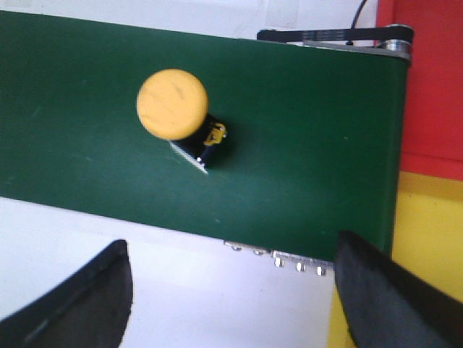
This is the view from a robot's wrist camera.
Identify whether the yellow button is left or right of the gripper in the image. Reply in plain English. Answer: I'd say left.
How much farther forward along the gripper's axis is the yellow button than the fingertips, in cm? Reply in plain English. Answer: Roughly 7.4 cm ahead of the tips.
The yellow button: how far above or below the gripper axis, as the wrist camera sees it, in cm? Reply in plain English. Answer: Offset is 4.1 cm up.
